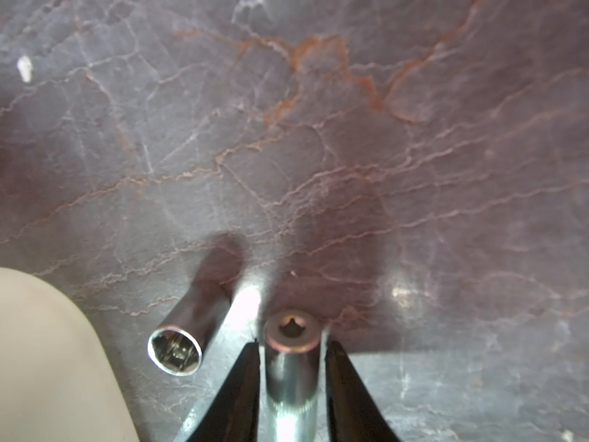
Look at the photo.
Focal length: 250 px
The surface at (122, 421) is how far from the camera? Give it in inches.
4.4in

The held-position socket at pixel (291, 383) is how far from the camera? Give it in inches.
3.3in

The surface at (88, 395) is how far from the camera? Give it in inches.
3.8in

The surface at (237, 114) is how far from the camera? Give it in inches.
3.1in

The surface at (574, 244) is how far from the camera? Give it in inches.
3.1in

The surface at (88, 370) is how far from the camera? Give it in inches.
3.9in

